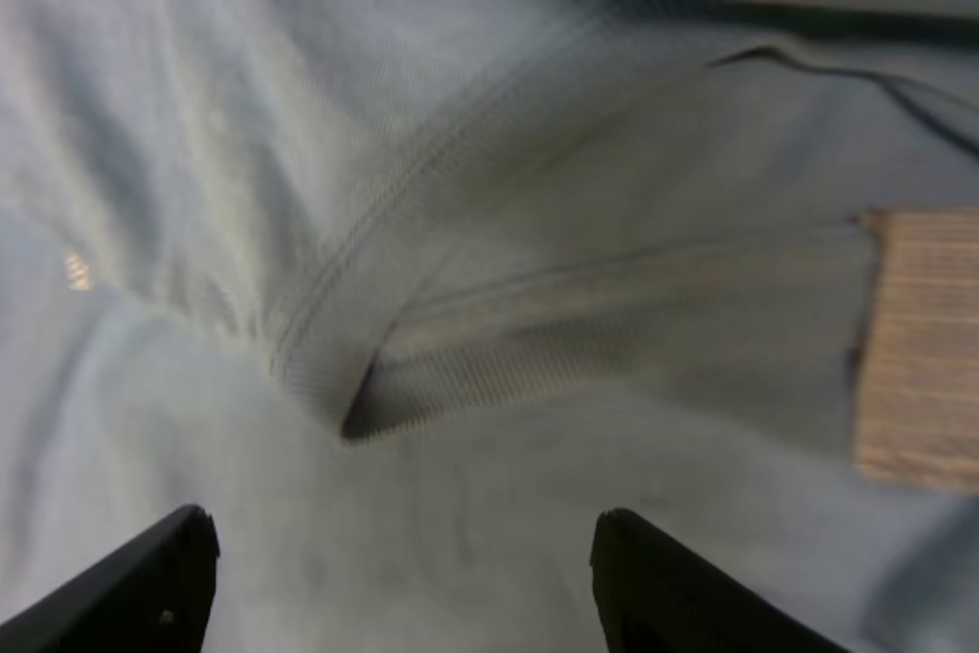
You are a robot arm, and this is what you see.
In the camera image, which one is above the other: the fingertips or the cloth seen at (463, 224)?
The cloth seen at (463, 224).

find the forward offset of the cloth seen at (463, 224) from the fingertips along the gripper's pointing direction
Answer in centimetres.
5.1 cm.

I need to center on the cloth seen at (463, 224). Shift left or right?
Right.

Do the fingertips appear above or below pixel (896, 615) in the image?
Above.

